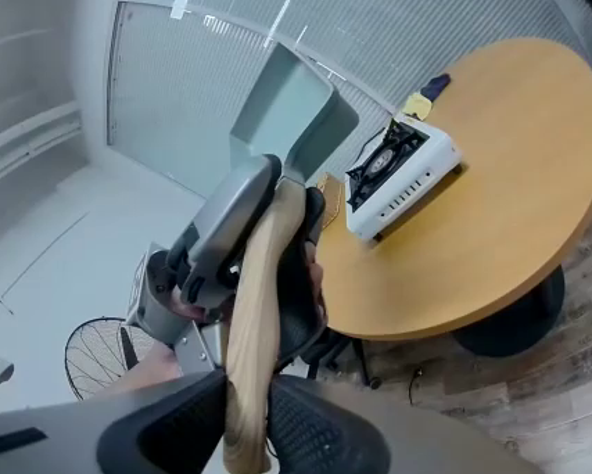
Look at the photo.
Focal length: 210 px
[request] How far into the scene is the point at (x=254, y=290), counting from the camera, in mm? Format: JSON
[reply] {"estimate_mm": 95}
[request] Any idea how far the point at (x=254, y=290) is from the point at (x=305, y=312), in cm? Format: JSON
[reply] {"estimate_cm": 4.9}
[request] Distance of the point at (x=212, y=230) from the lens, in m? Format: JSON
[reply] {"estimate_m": 0.109}
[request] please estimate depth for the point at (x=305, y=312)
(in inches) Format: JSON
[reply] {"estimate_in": 5.1}
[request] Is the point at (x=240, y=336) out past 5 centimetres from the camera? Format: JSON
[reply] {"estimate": true}
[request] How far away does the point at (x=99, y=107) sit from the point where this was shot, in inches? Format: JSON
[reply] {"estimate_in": 38.0}
